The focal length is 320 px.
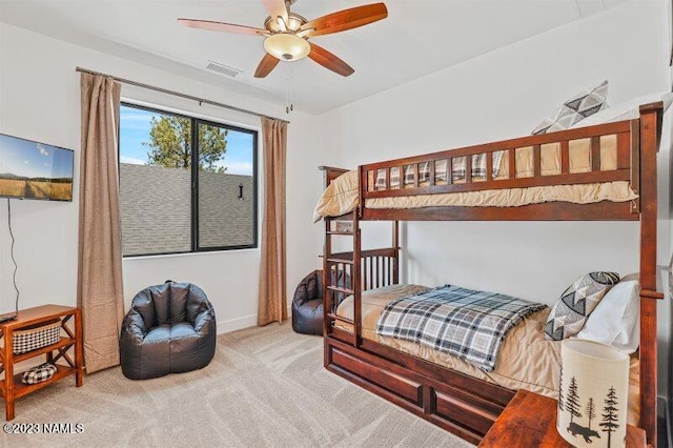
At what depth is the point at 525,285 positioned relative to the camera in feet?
9.11

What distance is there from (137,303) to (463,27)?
3.71 metres

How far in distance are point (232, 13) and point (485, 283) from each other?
3.11 meters

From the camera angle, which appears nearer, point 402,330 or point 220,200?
point 402,330

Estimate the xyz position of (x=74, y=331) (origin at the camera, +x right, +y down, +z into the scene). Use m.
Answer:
(-2.17, 0.89, 2.62)

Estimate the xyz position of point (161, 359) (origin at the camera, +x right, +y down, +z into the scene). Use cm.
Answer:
(-145, 112, 262)

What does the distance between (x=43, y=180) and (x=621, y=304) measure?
3.89m

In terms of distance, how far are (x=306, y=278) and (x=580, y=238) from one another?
282 centimetres

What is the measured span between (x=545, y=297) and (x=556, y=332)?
3.30 ft

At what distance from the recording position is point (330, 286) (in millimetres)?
2861

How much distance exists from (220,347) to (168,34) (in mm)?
2916

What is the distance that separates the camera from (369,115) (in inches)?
159

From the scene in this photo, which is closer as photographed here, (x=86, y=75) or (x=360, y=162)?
(x=86, y=75)

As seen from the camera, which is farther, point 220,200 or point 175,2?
point 220,200

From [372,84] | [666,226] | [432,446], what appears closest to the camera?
[432,446]

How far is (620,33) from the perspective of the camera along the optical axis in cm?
233

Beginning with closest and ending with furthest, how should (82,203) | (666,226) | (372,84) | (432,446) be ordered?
(432,446) < (666,226) < (82,203) < (372,84)

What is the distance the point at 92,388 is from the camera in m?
2.48

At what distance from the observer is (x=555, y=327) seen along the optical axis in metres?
1.81

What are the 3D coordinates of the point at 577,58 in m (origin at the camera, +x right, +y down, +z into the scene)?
(1.92, -1.32, 2.52)

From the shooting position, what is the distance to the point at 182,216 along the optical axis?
3504 millimetres

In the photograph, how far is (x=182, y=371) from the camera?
2.71 metres

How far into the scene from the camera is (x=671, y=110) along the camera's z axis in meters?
2.06
